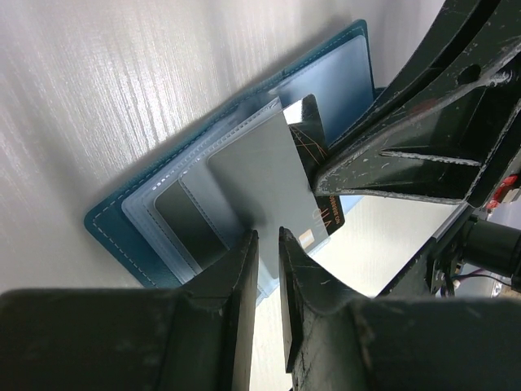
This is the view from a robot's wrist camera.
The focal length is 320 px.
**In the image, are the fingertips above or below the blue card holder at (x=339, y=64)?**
below

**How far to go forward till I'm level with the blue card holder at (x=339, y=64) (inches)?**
2.7 in

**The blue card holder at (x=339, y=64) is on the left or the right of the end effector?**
right

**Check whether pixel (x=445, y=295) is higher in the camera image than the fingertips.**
no

